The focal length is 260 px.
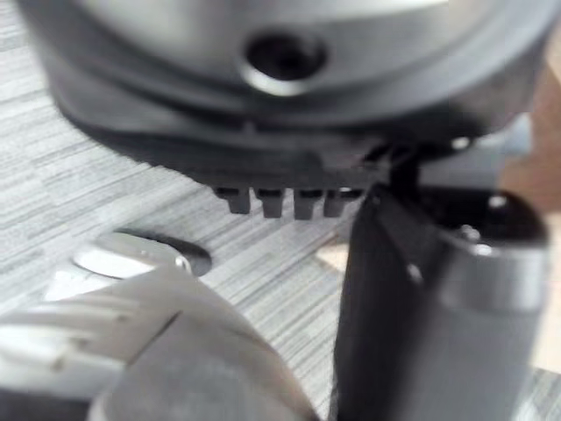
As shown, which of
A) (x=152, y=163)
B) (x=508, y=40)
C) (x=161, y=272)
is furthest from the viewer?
(x=161, y=272)

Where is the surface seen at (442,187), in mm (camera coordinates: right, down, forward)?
(30, -8, 52)

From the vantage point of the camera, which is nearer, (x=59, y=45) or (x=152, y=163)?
(x=59, y=45)

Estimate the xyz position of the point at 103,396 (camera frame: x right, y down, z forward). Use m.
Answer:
(-0.048, 0.043, 0.067)

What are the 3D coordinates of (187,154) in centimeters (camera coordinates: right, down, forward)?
(-2.2, -1.5, 5.6)

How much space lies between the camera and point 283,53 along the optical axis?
0.043 m

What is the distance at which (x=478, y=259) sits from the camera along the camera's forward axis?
0.041m

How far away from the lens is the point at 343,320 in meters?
0.070

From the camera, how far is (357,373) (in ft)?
0.200

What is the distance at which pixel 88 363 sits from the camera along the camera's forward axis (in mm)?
76

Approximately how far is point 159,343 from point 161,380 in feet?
0.054

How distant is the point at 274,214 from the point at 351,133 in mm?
87

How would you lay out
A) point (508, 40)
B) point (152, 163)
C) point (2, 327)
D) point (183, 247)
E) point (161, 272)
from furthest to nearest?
point (183, 247) → point (161, 272) → point (2, 327) → point (152, 163) → point (508, 40)

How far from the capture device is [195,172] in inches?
2.60

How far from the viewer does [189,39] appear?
4.0cm

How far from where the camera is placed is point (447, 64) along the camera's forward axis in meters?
0.041

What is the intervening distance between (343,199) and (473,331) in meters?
0.069

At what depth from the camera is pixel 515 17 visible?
37 mm

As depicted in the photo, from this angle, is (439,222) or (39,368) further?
(39,368)

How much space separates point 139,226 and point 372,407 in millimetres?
452

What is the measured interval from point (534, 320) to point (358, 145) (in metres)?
0.041

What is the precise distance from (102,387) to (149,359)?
1.5cm
